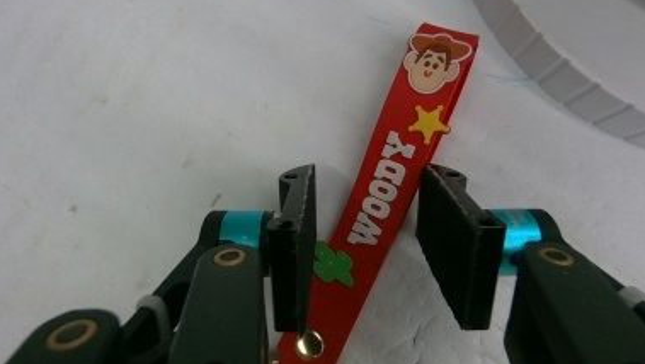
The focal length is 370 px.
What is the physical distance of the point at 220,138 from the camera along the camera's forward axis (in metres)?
0.114

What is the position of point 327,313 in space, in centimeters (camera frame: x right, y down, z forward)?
(0.1, 3.3, 9.2)

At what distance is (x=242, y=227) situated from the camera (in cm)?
7.6

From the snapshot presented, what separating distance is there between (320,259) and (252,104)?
0.174 feet

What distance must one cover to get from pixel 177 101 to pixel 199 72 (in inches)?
0.45

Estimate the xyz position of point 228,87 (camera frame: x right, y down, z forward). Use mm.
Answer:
(-29, -30, 116)

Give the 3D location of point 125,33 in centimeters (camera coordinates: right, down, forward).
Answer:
(-6.4, -4.8, 12.0)

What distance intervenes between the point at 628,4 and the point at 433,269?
0.092 metres

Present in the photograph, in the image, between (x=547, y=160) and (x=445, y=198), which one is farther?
(x=547, y=160)

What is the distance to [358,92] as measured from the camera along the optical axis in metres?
0.114

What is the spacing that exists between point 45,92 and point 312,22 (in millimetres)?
88

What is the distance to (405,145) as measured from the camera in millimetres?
94

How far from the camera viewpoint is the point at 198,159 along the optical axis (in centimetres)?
11.3

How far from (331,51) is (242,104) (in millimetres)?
32

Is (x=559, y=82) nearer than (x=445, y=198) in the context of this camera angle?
No

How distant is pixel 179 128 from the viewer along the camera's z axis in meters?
0.115

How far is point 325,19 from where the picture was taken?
0.386 ft

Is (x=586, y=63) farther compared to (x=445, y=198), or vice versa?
(x=586, y=63)

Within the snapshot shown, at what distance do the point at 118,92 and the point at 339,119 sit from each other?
2.77 inches

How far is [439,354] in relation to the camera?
0.335ft

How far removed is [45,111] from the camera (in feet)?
0.385
